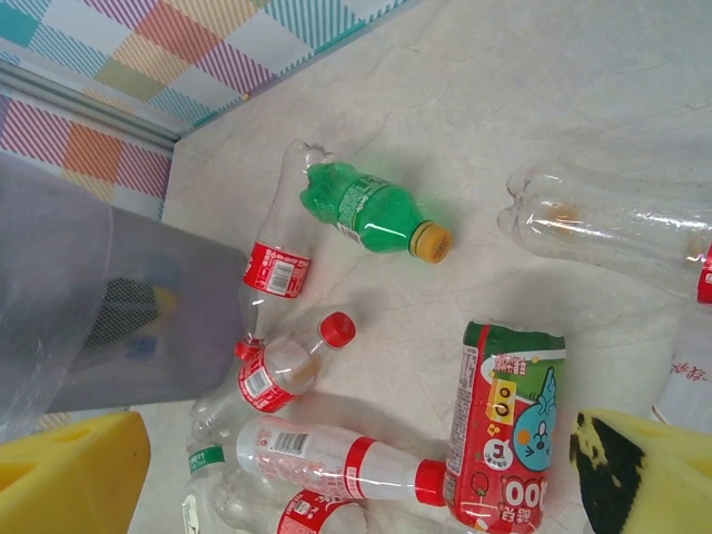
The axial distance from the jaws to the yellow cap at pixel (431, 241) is 24.6 cm.
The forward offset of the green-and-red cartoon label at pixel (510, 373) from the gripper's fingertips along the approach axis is 13.5 cm.
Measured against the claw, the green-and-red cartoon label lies right.
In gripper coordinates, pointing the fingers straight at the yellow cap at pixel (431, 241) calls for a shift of 5.9 cm right and 5.9 cm down.
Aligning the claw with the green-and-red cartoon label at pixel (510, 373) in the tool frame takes 9.1 cm right and 9.6 cm down.
